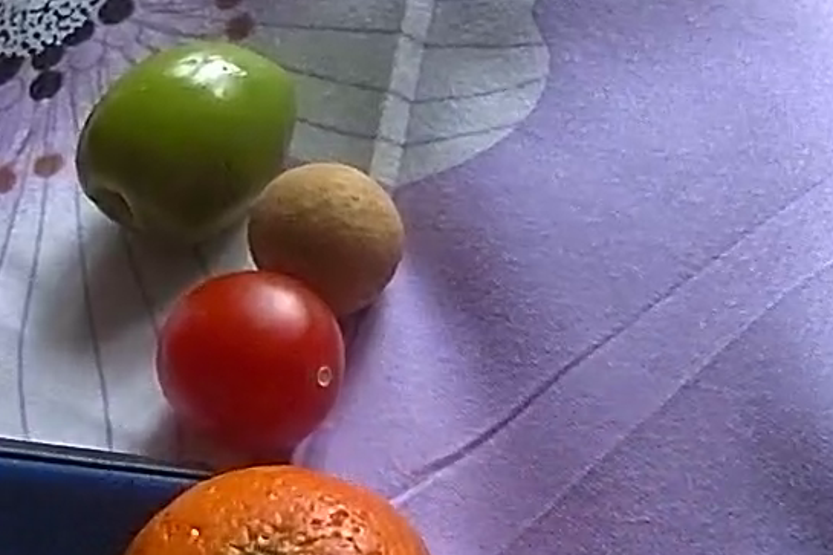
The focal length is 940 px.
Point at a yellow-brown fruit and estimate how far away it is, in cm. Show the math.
Position in the image: (323, 223)
Opposite edges: (265, 191), (395, 271)
Span in pixels = sqrt((395 - 265)**2 + (271 - 191)**2) = 153 px
True span ~ 2.5 cm
Distance from the camera = focal length * true span / span in pixels = 940 * 2.5 / 153 = 15.4 cm
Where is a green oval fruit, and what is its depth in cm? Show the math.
Position in the image: (187, 133)
Opposite edges: (119, 222), (254, 52)
Span in pixels = sqrt((254 - 119)**2 + (222 - 52)**2) = 217 px
True span ~ 3.9 cm
Distance from the camera = focal length * true span / span in pixels = 940 * 3.9 / 217 = 16.9 cm
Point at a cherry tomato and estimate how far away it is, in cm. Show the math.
Position in the image: (246, 347)
Opposite edges: (173, 310), (331, 404)
Span in pixels = sqrt((331 - 173)**2 + (404 - 310)**2) = 184 px
True span ~ 2.7 cm
Distance from the camera = focal length * true span / span in pixels = 940 * 2.7 / 184 = 13.8 cm
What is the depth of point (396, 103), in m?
0.170
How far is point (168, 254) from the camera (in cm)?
17.1
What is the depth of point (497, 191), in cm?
15.3
